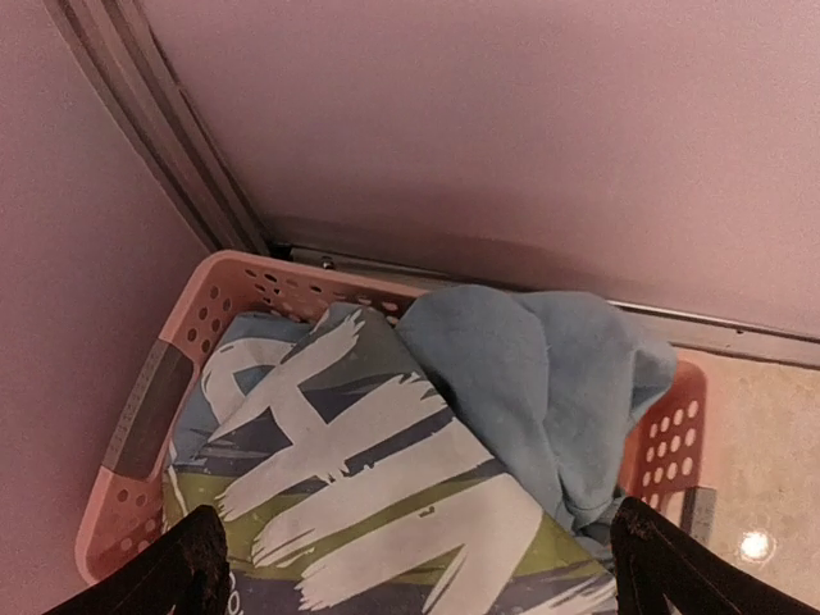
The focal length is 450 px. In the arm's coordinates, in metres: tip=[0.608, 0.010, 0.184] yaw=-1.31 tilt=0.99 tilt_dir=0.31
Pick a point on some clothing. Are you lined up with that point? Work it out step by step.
Clothing: pixel (551, 374)
Going straight down, the gripper lands at: (430, 538)
Error right in the picture: about 0.054 m
Error up in the picture: about 0.067 m
Picture right, in the arm's axes = (cos(yaw), sin(yaw)) = (cos(-1.31), sin(-1.31)) = (0.258, -0.966)
Picture up, in the arm's axes = (-sin(yaw), cos(yaw)) = (0.966, 0.258)
Move = error right * picture right + error up * picture up = 0.054 * (0.258, -0.966) + 0.067 * (0.966, 0.258) = (0.079, -0.035) m
New position = tip + move = (0.608, 0.010) + (0.079, -0.035) = (0.687, -0.025) m
Length of the move = sqrt(0.079^2 + (-0.035)^2) = 0.086 m
Lined up (within 0.02 m)? 0.086 >= 0.02, so no
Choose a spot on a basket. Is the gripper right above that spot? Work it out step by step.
Basket: pixel (232, 282)
Going straight down, the gripper lands at: (430, 538)
Error right in the picture: about -0.117 m
Error up in the picture: about 0.143 m
Picture right, in the arm's axes = (cos(yaw), sin(yaw)) = (cos(-1.31), sin(-1.31)) = (0.258, -0.966)
Picture up, in the arm's axes = (-sin(yaw), cos(yaw)) = (0.966, 0.258)
Move = error right * picture right + error up * picture up = -0.117 * (0.258, -0.966) + 0.143 * (0.966, 0.258) = (0.108, 0.150) m
New position = tip + move = (0.608, 0.010) + (0.108, 0.150) = (0.716, 0.160) m
Length of the move = sqrt(0.108^2 + 0.150^2) = 0.185 m
Lined up (within 0.02 m)? 0.185 >= 0.02, so no
